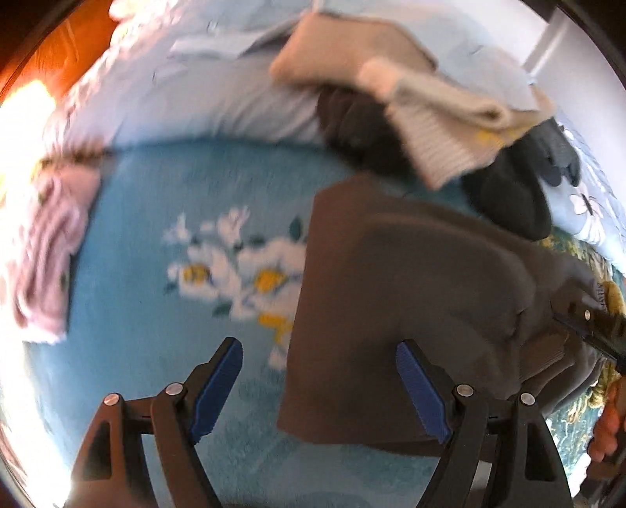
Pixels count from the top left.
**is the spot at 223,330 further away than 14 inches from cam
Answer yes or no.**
no

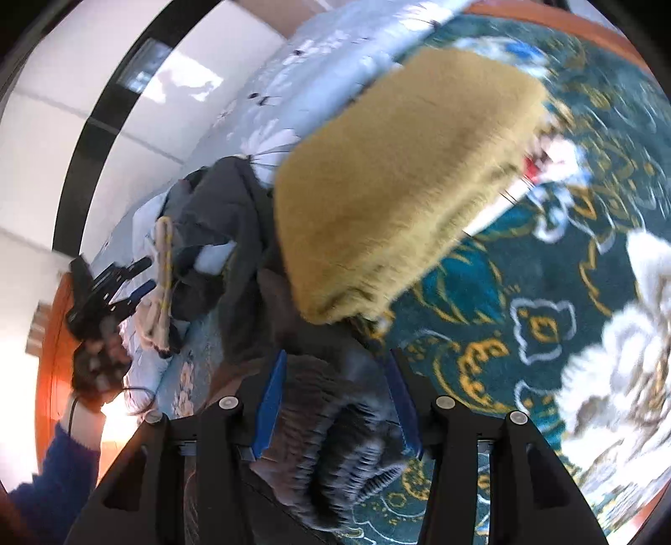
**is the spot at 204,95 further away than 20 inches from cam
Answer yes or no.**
yes

